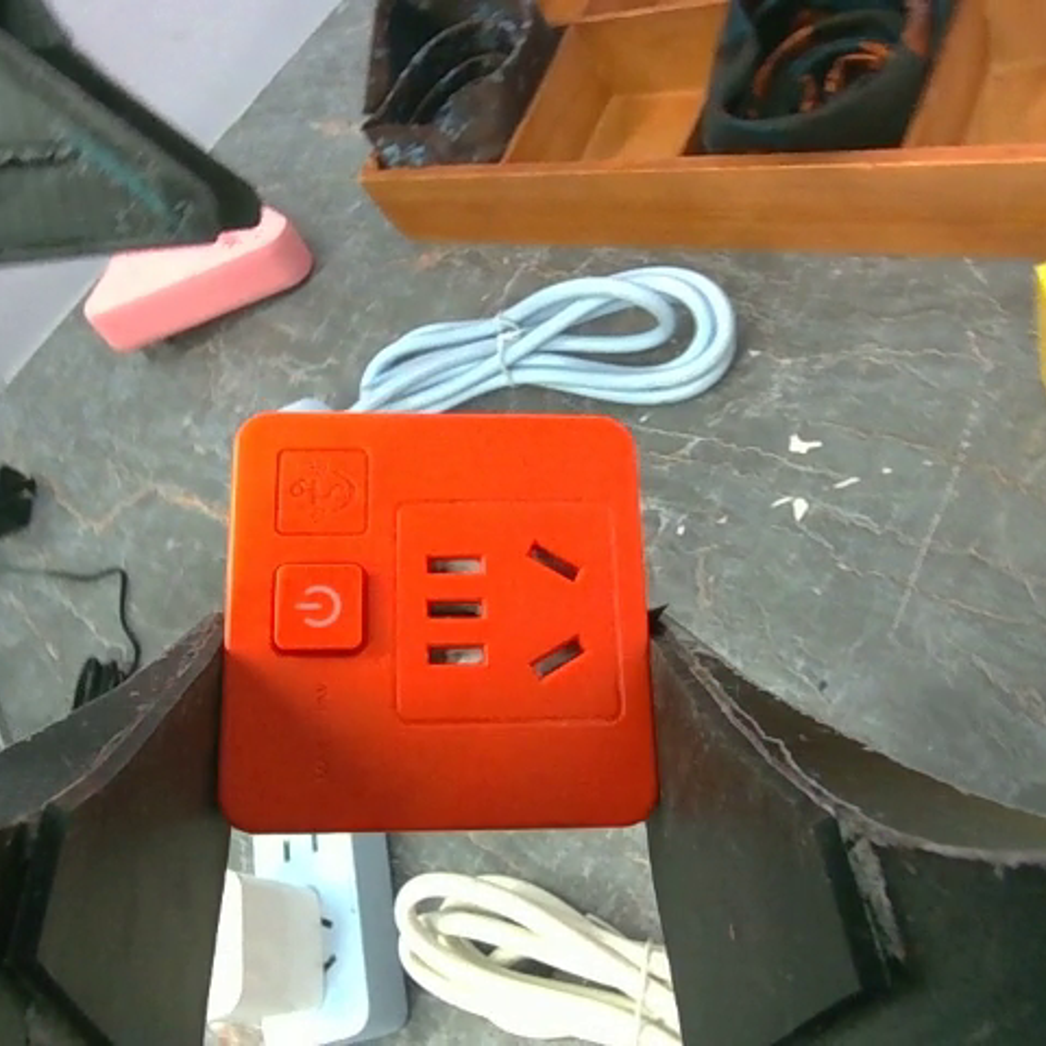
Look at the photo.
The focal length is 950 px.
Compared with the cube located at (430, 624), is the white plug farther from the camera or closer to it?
Farther.
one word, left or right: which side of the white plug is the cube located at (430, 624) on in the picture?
Right.
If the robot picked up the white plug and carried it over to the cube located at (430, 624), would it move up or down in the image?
Up.
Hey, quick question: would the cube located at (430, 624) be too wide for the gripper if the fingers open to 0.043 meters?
Yes.
